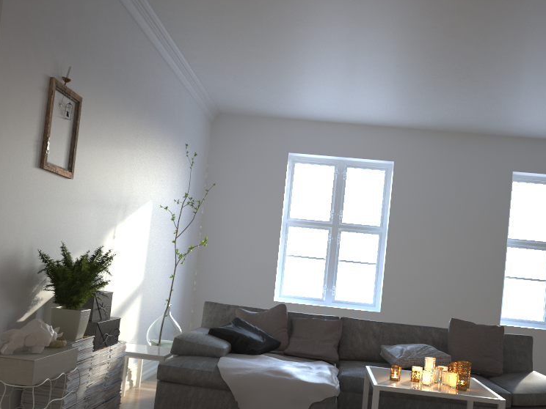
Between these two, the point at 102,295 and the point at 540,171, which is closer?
the point at 102,295

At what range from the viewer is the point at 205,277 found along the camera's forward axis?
24.4 feet

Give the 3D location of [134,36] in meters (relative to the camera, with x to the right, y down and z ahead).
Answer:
(-0.97, -1.18, 4.61)

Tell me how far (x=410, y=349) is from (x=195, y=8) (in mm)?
2821

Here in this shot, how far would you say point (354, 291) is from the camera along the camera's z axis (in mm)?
7546

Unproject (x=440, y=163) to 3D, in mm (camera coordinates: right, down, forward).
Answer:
(1887, -455, 7374)

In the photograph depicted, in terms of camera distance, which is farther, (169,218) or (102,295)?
(169,218)

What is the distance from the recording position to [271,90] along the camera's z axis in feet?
21.1

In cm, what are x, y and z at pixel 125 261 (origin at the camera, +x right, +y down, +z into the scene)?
(-110, 42, 482)

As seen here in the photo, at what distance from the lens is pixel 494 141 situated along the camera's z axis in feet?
24.1

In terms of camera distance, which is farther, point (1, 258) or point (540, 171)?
point (540, 171)

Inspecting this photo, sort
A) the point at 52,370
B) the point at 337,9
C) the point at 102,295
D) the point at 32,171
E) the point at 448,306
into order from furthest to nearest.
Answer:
the point at 448,306 > the point at 337,9 > the point at 102,295 > the point at 32,171 > the point at 52,370

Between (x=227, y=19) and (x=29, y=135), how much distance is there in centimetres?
201

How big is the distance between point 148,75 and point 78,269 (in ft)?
7.21

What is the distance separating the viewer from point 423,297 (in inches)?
285

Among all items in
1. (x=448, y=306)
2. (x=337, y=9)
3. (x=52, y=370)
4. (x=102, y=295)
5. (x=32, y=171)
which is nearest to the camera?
(x=52, y=370)

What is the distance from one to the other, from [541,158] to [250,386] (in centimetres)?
497

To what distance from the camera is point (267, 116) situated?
7.51 meters

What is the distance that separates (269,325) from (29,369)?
2.44 m

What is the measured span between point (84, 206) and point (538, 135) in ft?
17.1

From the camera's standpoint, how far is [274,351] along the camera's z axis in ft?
16.8

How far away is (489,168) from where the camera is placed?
7325 millimetres

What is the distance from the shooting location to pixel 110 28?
413 cm
